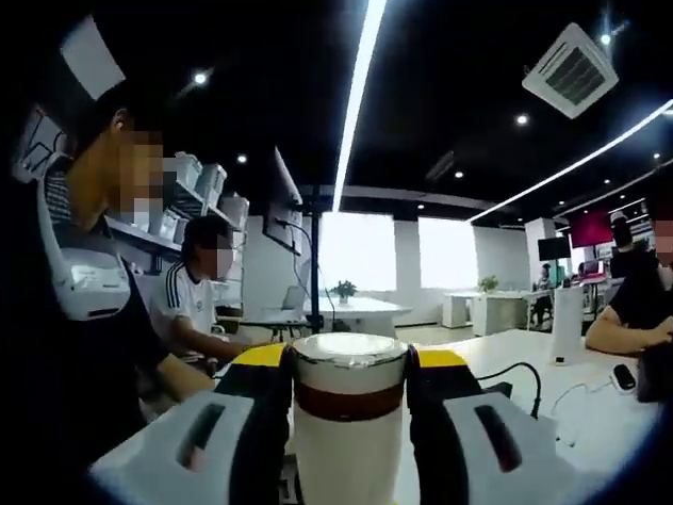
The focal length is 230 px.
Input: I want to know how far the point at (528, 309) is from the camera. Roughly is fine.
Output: 256 centimetres from the camera.
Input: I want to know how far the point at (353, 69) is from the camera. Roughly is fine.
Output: 168 centimetres from the camera.
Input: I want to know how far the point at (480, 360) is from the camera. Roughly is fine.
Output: 53 centimetres from the camera.
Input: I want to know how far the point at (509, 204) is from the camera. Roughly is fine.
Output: 405 centimetres from the camera.
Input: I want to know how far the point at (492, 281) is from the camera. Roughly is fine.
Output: 344 centimetres from the camera.
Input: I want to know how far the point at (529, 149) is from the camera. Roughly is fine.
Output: 221 centimetres from the camera.
